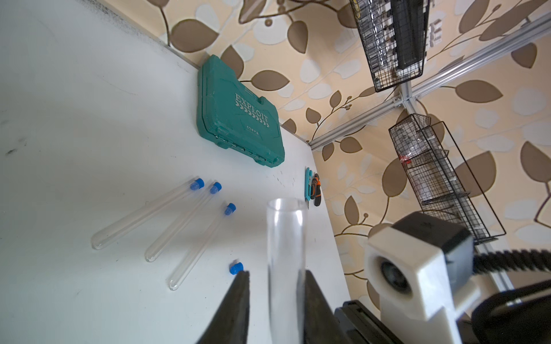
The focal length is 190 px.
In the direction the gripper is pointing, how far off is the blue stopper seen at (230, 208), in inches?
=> 9.3
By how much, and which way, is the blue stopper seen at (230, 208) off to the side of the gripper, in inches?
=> 3.3 left
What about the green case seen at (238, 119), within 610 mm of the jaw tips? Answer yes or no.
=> yes
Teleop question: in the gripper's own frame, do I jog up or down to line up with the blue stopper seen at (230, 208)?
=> down
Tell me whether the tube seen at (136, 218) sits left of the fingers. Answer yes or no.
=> yes
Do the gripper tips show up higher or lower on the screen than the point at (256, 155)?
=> lower
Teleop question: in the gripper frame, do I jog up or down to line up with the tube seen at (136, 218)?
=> down
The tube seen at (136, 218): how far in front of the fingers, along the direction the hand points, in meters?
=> 0.137
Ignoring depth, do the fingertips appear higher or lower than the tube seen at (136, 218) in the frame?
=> lower
